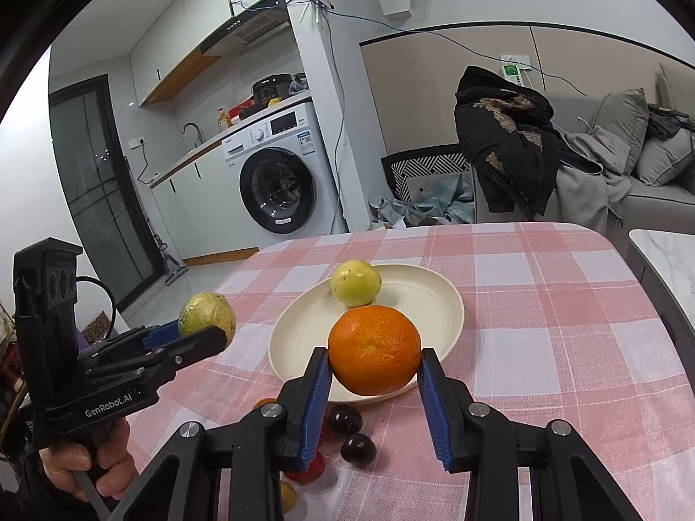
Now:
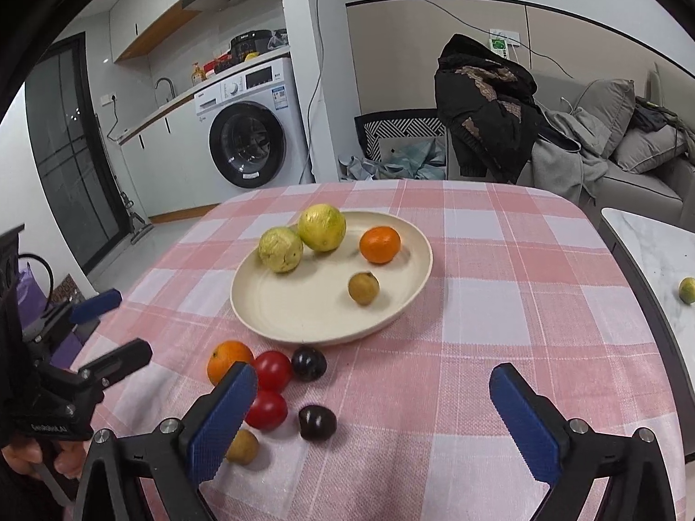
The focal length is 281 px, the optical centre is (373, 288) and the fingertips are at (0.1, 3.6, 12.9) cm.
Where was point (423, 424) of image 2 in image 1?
[454, 476]
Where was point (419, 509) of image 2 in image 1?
out of view
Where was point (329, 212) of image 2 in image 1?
[361, 269]
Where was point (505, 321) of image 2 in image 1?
[535, 370]
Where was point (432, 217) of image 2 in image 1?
[463, 265]
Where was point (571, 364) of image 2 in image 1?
[601, 407]
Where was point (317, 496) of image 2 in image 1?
out of view
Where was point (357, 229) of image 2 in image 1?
[390, 282]
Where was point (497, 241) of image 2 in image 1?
[527, 285]
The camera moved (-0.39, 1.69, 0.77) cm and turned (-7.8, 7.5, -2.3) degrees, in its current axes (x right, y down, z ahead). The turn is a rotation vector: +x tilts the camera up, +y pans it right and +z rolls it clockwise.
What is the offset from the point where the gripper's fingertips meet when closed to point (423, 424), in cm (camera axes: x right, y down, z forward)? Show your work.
Match in image 1: (454, 476)
Lens distortion: too large to triangulate
Estimated depth ≈ 15.9 cm
Right of the camera ≈ 3.1 cm
Down from the camera ≈ 8.5 cm
Offset = (right, down, depth) − fingertips = (3.1, 8.5, 15.9) − (0.1, 3.6, 12.9) = (3.0, 4.9, 3.0) cm
Is that point where the fingertips would close? no
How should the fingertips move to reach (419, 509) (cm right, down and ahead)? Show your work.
Match in image 1: out of view, so can't triangulate
Estimated depth ≈ 11.8 cm
Right of the camera ≈ 2.5 cm
Down from the camera ≈ 12.2 cm
Offset = (right, down, depth) − fingertips = (2.5, 12.2, 11.8) − (0.1, 3.6, 12.9) = (2.4, 8.6, -1.1) cm
Is that point where the fingertips would close? no
